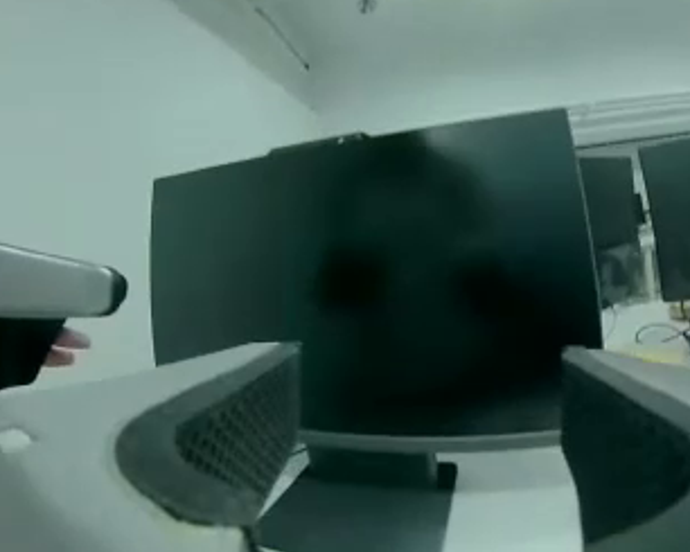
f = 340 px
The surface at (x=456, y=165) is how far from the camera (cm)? 29.7
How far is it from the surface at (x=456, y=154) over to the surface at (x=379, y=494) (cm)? 42.1
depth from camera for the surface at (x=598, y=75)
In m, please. 2.360
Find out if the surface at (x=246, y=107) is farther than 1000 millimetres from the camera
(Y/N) Y.
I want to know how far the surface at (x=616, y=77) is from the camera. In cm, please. 229.1
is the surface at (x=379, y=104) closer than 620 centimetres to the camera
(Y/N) Y.
